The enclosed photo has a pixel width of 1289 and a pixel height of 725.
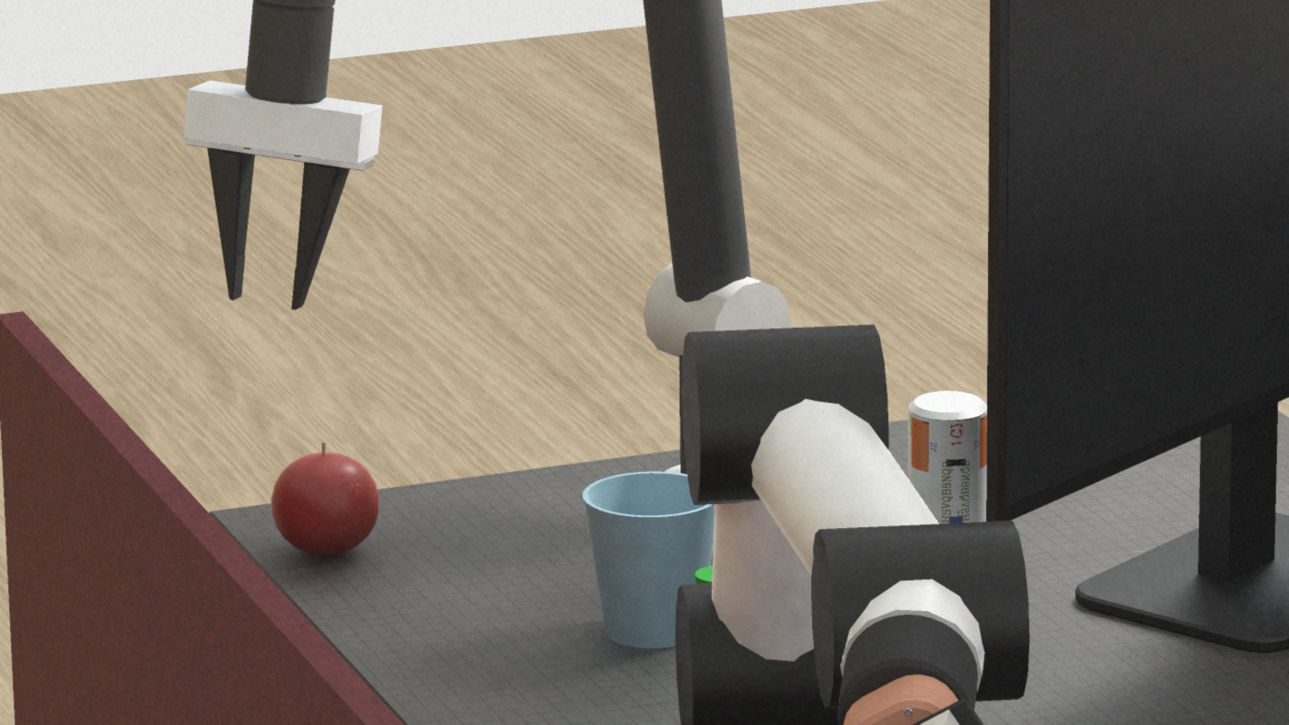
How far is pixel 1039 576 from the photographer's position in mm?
3989

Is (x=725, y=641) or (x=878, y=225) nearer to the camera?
(x=725, y=641)

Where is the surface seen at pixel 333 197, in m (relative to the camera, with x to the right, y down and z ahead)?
(-0.199, -0.106, 3.760)

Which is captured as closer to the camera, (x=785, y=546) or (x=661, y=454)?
(x=785, y=546)

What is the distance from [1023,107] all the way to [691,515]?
38.3 centimetres

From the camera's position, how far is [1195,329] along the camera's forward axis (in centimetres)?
383.6

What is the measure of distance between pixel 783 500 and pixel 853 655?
17.3 cm

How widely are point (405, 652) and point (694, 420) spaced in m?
0.491

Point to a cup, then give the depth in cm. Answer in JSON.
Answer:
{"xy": [645, 552], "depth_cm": 383.5}

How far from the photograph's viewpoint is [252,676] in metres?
3.523

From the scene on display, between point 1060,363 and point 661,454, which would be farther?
point 661,454

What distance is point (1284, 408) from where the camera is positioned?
6.999 metres

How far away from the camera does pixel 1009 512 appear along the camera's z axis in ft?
12.174

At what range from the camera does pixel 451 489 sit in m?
4.174

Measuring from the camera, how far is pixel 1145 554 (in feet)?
13.119

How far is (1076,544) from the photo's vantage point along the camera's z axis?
4049 mm

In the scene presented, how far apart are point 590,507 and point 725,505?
0.380 meters

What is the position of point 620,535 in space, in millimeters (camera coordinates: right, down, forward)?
(-16, 113, 3835)
